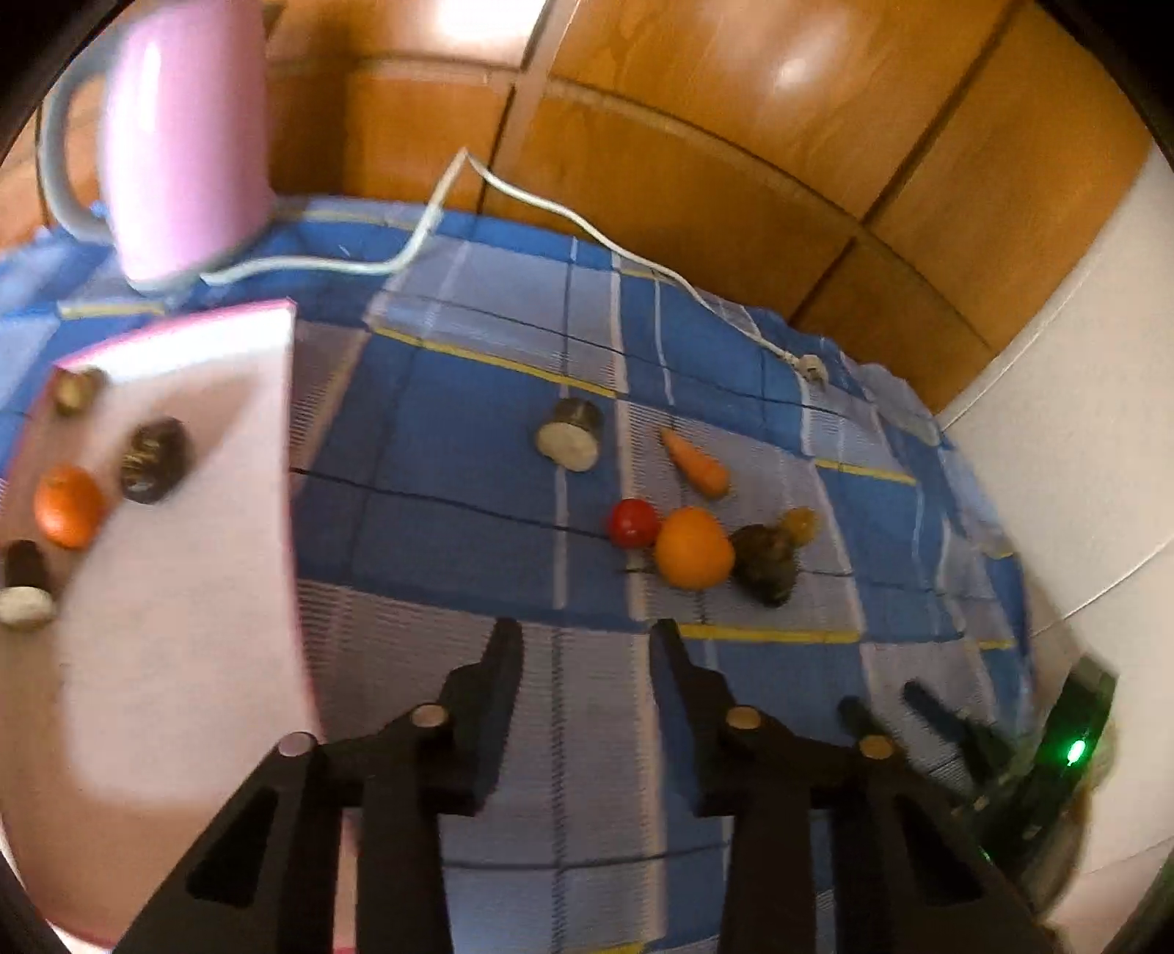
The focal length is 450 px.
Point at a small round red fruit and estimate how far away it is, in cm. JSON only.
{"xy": [633, 525], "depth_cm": 21.7}
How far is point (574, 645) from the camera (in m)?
0.191
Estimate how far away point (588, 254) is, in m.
0.361
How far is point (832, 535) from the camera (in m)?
0.298
